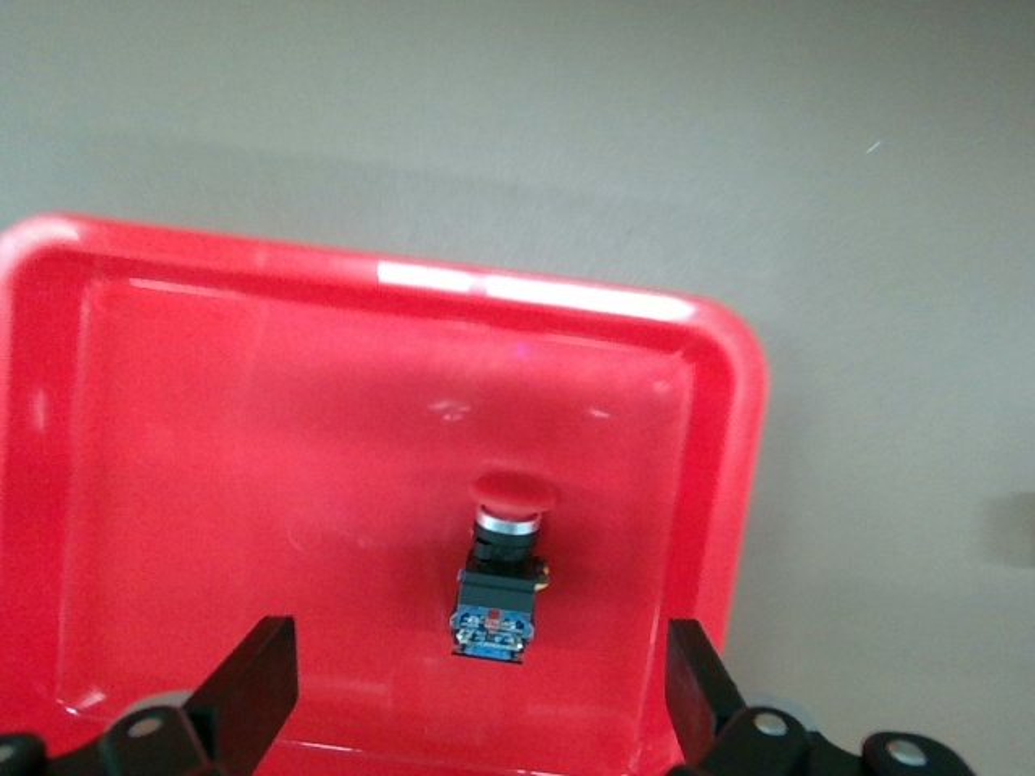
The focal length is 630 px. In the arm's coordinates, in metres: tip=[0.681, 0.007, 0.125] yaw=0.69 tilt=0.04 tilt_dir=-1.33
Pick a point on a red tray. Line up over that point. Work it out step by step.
Red tray: at (249, 432)
Going straight down, the gripper lands at: (503, 506)
Gap right in the image ≈ -0.120 m
Gap up in the image ≈ 0.030 m
Image right, in the arm's axes = (cos(yaw), sin(yaw)) = (cos(0.69), sin(0.69)) = (0.771, 0.637)
Image up, in the arm's axes = (-sin(yaw), cos(yaw)) = (-0.637, 0.771)
Move = gap right * image right + gap up * image up = -0.120 * (0.771, 0.637) + 0.030 * (-0.637, 0.771) = (-0.112, -0.053) m
Goal = tip + move = (0.681, 0.007) + (-0.112, -0.053) = (0.569, -0.046) m
Length of the move = sqrt((-0.112)^2 + (-0.053)^2) = 0.124 m
Lined up to begin with (within 0.02 m)? 0.124 >= 0.02, so no
